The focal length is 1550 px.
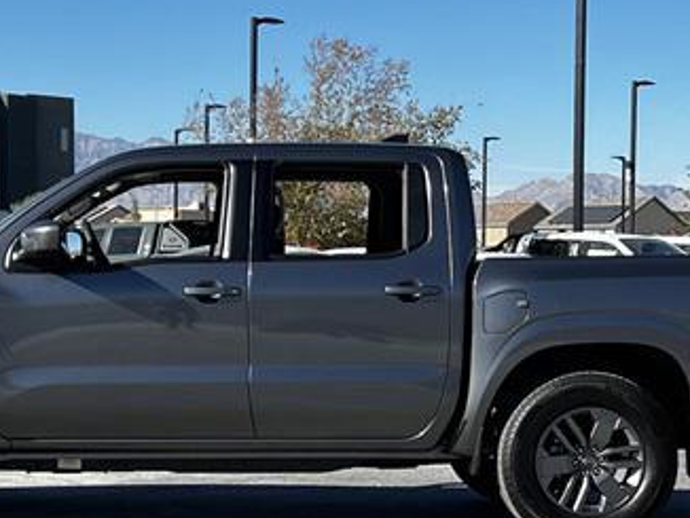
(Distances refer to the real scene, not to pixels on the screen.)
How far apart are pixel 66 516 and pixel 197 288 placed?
67.6 inches

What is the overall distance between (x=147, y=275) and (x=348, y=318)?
99cm

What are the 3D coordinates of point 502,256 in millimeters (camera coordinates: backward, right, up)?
(-7671, 773, 9)

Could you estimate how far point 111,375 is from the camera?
24.0 ft

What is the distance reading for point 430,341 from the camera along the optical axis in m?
7.44

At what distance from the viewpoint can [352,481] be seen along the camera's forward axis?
9.76m

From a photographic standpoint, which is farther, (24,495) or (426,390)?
(24,495)

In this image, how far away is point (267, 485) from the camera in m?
9.43

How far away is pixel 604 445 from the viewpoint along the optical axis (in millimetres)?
7522

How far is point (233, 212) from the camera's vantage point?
7.59m

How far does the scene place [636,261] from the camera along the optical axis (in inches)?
298

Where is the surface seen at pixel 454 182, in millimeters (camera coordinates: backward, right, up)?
(-7751, 539, 376)

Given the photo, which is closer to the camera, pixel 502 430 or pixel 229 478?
pixel 502 430

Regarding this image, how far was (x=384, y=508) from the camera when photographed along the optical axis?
866 cm

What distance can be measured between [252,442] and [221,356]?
460 mm

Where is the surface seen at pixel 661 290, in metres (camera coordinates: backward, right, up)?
(-7.54, 1.52, -0.16)

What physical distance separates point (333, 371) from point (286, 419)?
32 cm

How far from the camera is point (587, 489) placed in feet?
24.6

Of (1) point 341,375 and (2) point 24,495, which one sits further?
(2) point 24,495

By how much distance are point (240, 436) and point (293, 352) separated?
1.61 feet

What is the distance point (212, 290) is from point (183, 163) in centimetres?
72
